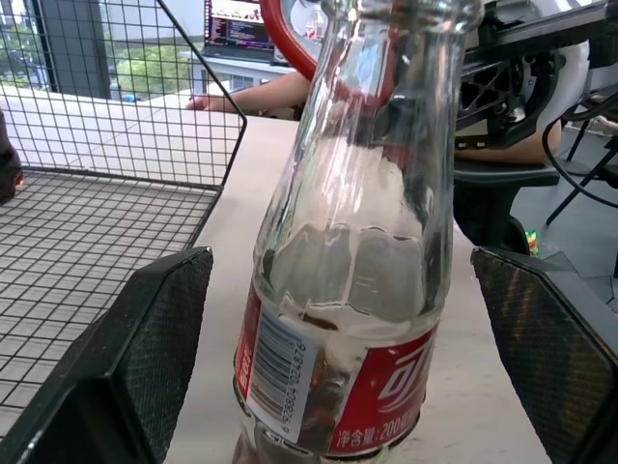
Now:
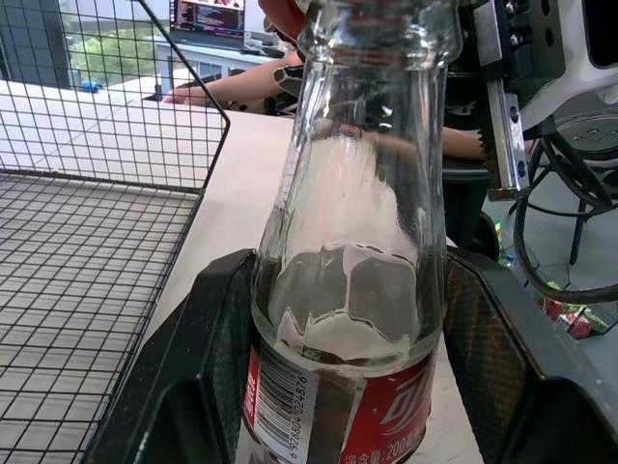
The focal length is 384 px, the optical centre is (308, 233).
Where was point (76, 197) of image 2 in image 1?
[103, 192]
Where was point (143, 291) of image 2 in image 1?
hidden
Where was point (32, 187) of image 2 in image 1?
[65, 183]
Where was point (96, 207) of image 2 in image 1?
[120, 201]
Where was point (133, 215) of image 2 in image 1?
[154, 208]
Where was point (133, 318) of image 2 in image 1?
hidden
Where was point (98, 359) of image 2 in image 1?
hidden
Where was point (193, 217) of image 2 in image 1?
[210, 211]
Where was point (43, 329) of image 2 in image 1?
[64, 306]
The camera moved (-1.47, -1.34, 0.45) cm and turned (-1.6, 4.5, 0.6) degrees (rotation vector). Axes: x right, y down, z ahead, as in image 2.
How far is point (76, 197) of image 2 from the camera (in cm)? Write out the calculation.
Same point in image 1: (103, 192)
Lens distortion: small
Corrected for the turn = (103, 192) rotated by (1.6, -4.5, -0.6) degrees = (61, 181)
Shift in y = 181 − 197 = -16 px
Pixels from centre = 181 − 233 = -52 px
Depth = (focal length × move down − pixels from centre × move ahead) / shift = (384 × (-1.34) − (-52) × 0.45) / (-16) = (-514.56 − (-23.4)) / (-16) = -491.16 / (-16) = 30.7 cm
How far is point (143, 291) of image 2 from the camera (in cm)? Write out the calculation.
Same point in image 1: hidden, so can't triangulate
Depth by eye ≈ 22.8 cm
